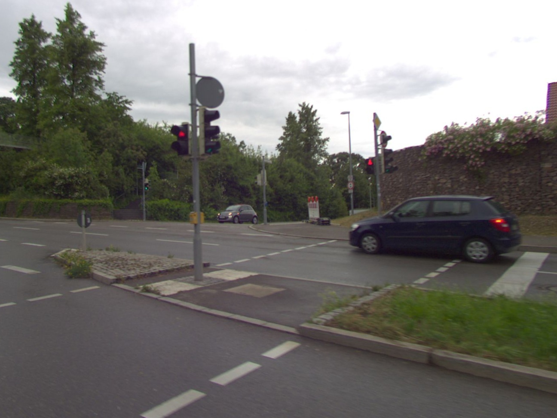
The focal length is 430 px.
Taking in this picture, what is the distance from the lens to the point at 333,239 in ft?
49.0

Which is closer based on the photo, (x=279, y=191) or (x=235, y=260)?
(x=235, y=260)

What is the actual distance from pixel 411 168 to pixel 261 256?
436 inches

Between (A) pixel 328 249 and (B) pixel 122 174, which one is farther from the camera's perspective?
(B) pixel 122 174

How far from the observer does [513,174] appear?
1756 cm

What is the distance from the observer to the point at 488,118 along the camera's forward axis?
18402 millimetres

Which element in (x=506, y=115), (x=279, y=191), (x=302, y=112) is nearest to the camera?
(x=506, y=115)

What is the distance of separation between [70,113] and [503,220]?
37.6 m

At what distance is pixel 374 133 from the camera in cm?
1497

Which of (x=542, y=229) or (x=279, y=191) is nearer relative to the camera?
(x=542, y=229)

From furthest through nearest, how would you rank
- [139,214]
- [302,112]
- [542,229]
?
[302,112] > [139,214] > [542,229]

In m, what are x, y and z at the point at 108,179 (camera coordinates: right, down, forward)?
(-14.18, -2.34, 34.26)

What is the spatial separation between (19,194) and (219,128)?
3006 centimetres

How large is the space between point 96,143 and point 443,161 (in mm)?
32409

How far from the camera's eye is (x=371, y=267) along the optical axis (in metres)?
9.52

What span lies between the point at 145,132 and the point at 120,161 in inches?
227

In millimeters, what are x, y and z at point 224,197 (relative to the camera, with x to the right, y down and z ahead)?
(-5100, -1062, 39640)

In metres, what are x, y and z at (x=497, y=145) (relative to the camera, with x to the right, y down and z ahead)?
(8.27, -2.35, 17.49)

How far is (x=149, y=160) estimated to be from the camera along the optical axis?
4040cm

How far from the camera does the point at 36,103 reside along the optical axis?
140ft

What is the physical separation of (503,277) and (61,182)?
28.7 m

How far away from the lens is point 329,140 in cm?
5481

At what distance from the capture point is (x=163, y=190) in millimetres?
35184
